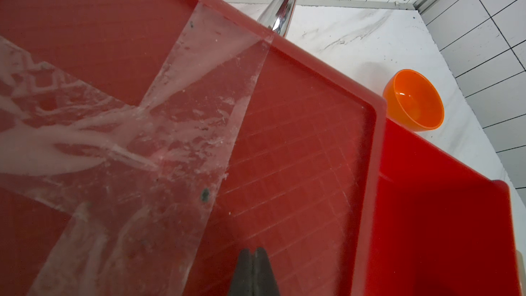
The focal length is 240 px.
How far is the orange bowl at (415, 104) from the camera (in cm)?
45.0
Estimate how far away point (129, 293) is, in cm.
7.8
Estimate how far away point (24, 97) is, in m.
0.094
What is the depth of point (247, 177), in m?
0.103
